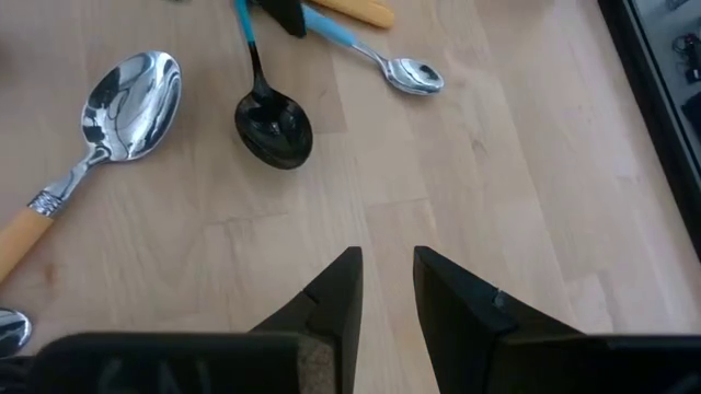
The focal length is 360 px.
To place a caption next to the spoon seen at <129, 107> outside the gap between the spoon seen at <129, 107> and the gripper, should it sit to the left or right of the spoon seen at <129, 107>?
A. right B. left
B

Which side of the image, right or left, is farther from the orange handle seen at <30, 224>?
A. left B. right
B

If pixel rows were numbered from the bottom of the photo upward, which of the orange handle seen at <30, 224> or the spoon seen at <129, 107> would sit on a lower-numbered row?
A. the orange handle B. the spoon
A

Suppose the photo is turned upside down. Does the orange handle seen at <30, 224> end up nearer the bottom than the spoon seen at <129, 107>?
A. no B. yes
A

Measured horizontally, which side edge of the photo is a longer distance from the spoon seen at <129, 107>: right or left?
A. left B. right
B

